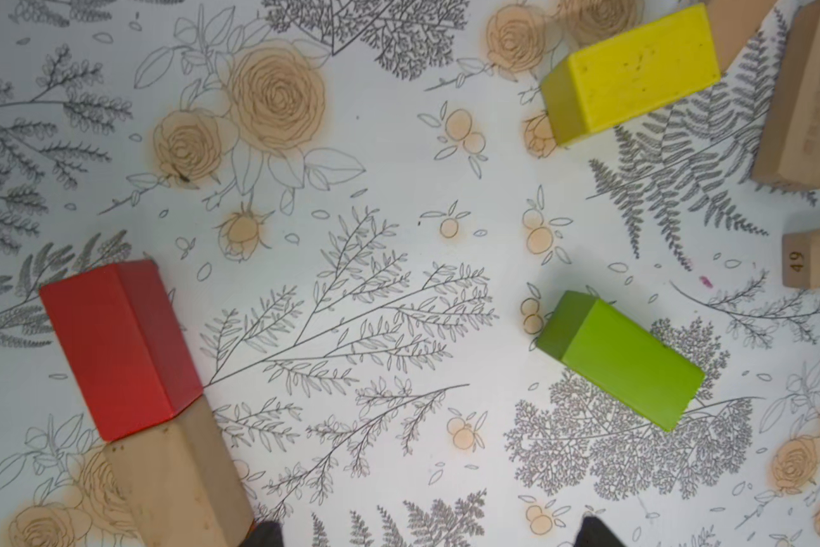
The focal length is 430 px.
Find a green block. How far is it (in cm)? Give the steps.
Position in the image: (621, 360)
Edge pixels: (600, 389), (641, 327)
Size in pixels = √((641 - 600)² + (389 - 327)²) = 74 px
Real size ≈ 2.9 cm
Distance = focal length · real size / size in pixels = 430 · 2.9 / 74 = 16.9 cm
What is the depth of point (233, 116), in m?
0.18
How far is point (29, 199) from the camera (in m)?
0.17
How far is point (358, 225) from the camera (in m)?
0.19
